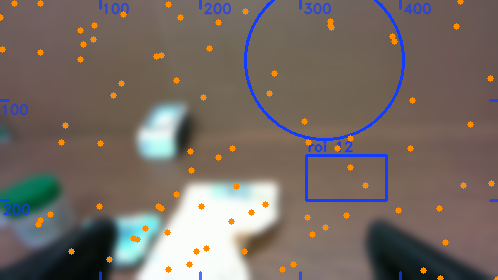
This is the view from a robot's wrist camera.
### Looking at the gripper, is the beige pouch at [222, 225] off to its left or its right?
left

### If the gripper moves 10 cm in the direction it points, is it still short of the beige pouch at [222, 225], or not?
yes

